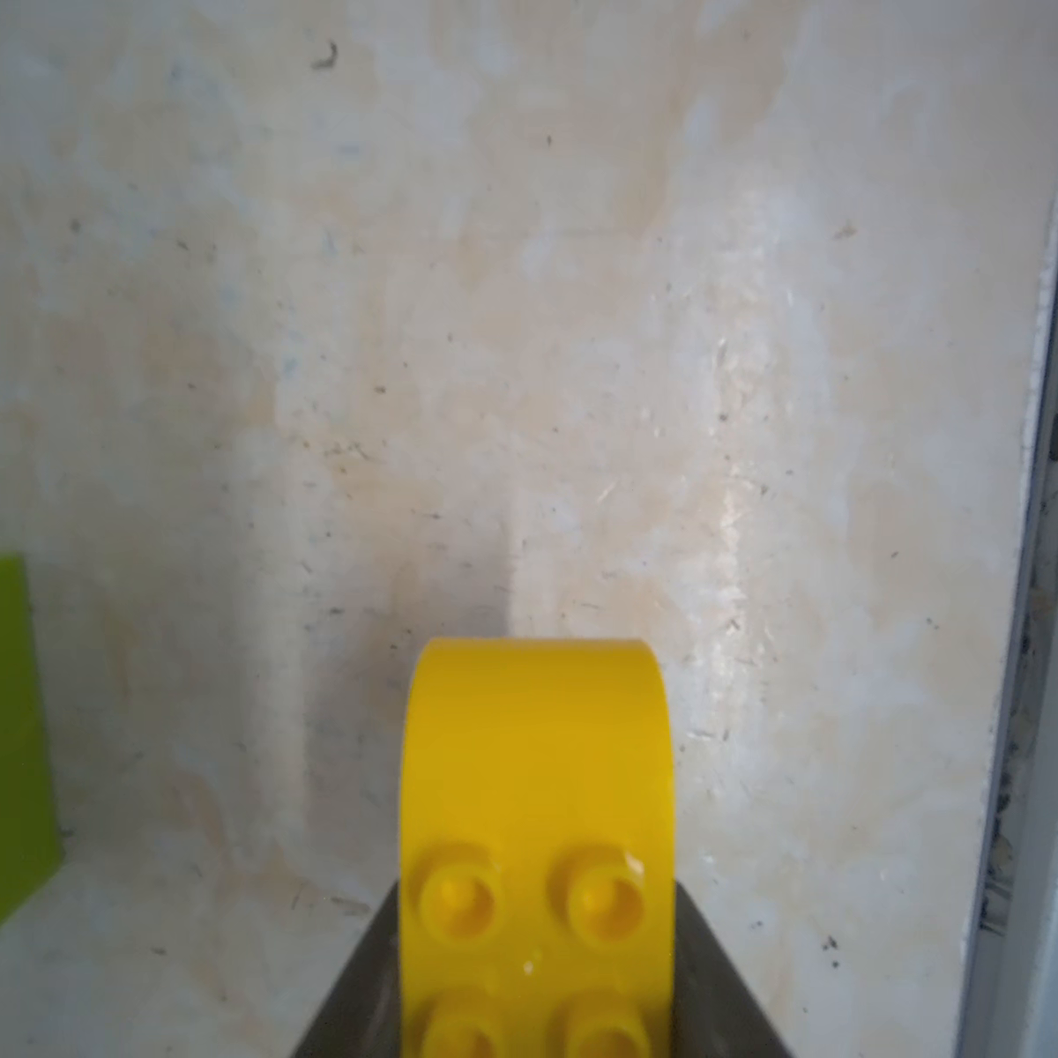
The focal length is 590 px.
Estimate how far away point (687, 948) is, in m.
0.074
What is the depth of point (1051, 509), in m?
0.127
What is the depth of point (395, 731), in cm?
12.2
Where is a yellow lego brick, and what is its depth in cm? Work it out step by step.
Position in the image: (538, 809)
Edges: (401, 849), (673, 849)
Apparent span = 673 - 401 = 272 px
Physical span ≈ 2.9 cm
Distance from the camera = focal length · physical span / apparent span = 590 · 2.9 / 272 = 6.3 cm
